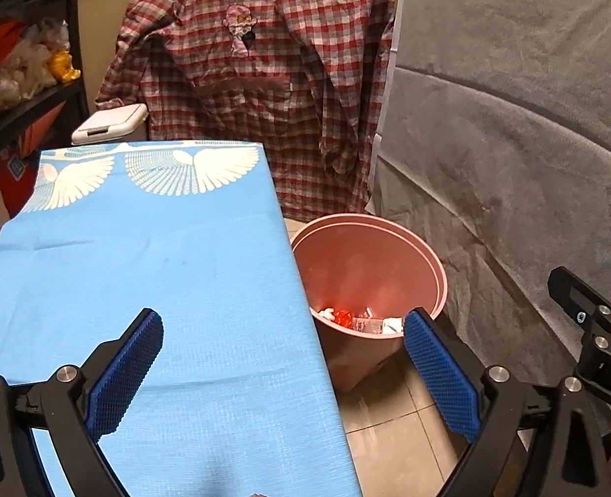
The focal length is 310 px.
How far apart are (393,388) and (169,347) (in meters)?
0.484

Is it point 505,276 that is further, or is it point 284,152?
point 284,152

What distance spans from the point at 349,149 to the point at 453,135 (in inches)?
13.08

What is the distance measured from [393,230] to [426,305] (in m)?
0.147

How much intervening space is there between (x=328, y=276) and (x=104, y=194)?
0.447 m

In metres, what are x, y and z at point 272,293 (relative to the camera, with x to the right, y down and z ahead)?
(-0.034, 0.047, 0.319)

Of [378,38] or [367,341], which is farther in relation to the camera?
[378,38]

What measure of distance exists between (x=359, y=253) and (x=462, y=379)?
50.1 cm

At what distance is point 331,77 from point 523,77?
1.381ft

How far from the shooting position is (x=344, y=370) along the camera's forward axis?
1.528 feet

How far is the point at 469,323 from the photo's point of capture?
0.398 metres

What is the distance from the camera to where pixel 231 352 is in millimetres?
261

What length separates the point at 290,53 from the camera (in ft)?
2.120

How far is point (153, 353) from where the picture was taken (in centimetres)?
9.8

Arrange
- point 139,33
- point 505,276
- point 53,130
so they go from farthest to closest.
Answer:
1. point 53,130
2. point 139,33
3. point 505,276

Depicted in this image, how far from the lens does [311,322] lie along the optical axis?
0.297 metres

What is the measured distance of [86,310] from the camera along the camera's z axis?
272 millimetres

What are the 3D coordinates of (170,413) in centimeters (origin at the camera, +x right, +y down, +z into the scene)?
(-10.9, 14.1, 21.1)

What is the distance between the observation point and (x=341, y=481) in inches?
7.28

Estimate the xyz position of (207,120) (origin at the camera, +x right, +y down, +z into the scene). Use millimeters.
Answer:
(-306, -399, 859)

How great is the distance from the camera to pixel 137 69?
2.267 ft

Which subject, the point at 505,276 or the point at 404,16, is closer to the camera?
the point at 505,276

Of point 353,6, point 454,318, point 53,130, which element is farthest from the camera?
point 53,130
